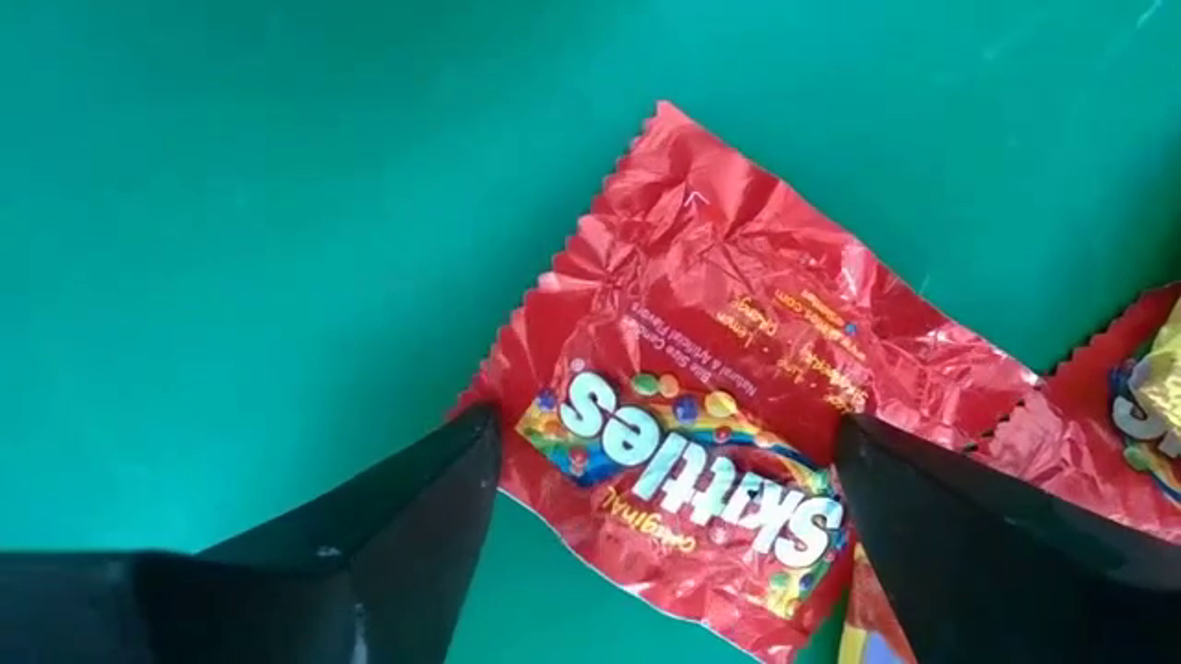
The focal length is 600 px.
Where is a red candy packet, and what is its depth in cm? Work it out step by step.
Location: (715, 325)
Edge pixels: (597, 568), (851, 238)
Apparent size = √((851 - 597)² + (568 - 238)²) = 416 px
True size ≈ 7.1 cm
Depth = focal length · true size / apparent size = 600 · 7.1 / 416 = 10.2 cm
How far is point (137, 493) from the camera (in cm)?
10.6
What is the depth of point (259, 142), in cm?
9.7
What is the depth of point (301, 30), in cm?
9.4
